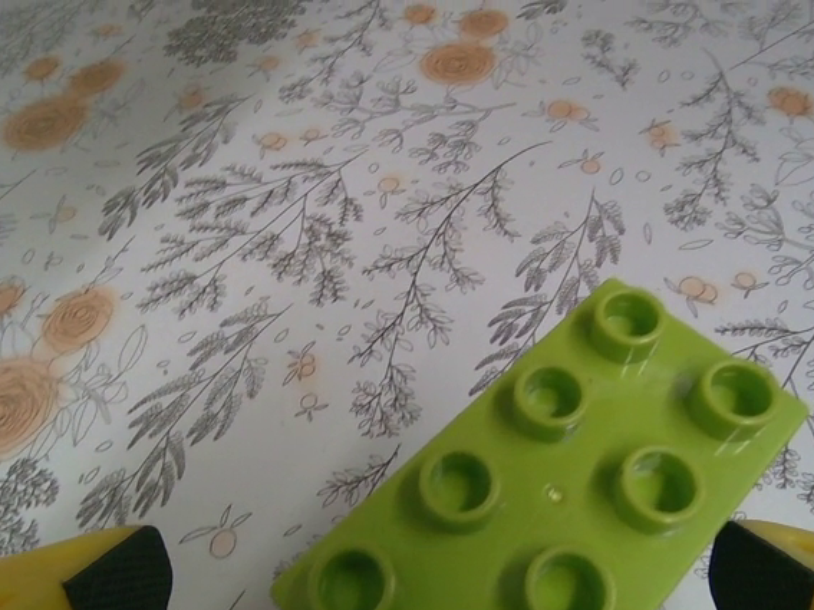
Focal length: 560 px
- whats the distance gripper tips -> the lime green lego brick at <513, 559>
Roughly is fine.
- approximately 3 centimeters
